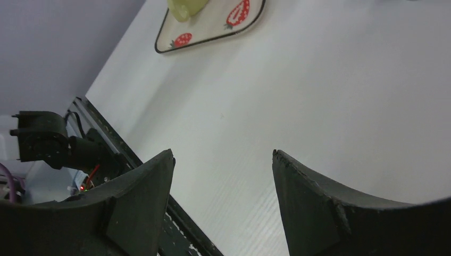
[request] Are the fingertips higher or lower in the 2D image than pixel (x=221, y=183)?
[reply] Higher.
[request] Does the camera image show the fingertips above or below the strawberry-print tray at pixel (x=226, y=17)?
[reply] Below.
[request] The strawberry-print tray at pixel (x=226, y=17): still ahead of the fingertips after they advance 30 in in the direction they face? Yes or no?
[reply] No.
